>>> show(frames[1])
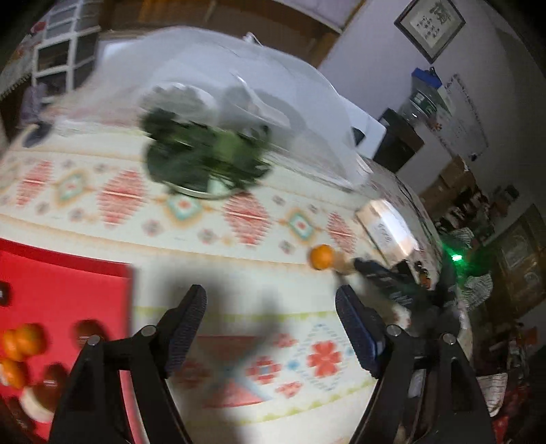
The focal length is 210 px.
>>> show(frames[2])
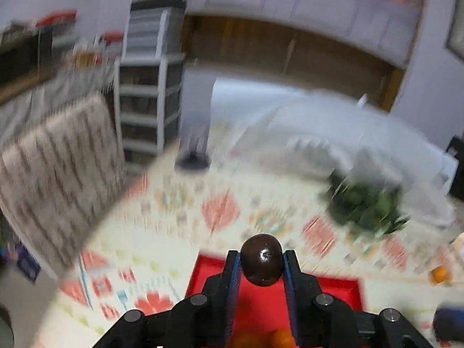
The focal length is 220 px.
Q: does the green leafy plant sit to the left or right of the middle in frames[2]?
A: right
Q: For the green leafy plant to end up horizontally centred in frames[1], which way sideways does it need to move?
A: right
